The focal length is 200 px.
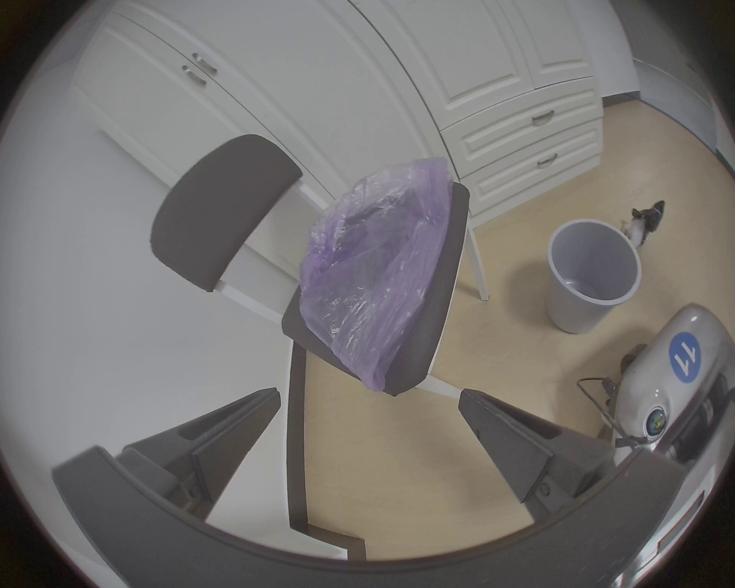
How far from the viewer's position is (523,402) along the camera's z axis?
40.4 cm

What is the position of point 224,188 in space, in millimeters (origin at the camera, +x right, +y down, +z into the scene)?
(-311, -232, 342)

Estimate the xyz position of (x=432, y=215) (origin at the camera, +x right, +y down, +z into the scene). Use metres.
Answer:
(0.096, -0.117, 0.274)

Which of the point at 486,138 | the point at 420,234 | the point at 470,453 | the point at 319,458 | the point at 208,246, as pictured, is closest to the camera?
the point at 420,234

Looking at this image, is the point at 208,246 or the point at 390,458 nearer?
the point at 208,246

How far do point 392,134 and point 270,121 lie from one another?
35.4 cm

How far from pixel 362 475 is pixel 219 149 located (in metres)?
1.033

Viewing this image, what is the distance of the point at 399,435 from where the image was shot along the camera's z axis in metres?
0.555

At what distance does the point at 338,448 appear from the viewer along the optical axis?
639mm

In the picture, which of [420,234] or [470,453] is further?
[470,453]

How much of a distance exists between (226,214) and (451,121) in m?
0.658

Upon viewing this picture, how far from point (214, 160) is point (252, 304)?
1.134 ft

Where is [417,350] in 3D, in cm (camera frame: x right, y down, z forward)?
(5.6, 6.2, 21.3)

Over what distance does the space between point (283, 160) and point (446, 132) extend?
1.575ft

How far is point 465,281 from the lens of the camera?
2.284 feet

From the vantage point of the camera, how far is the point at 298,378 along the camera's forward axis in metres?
0.902

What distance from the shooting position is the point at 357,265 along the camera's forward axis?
28.6 centimetres

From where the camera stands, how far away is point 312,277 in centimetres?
31.1

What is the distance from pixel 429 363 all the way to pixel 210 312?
0.824 metres

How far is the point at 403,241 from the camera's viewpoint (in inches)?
10.81

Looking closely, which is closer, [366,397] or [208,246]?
[208,246]

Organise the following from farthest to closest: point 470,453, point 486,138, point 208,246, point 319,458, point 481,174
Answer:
1. point 319,458
2. point 481,174
3. point 486,138
4. point 470,453
5. point 208,246

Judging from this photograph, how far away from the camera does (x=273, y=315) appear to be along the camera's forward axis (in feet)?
1.487
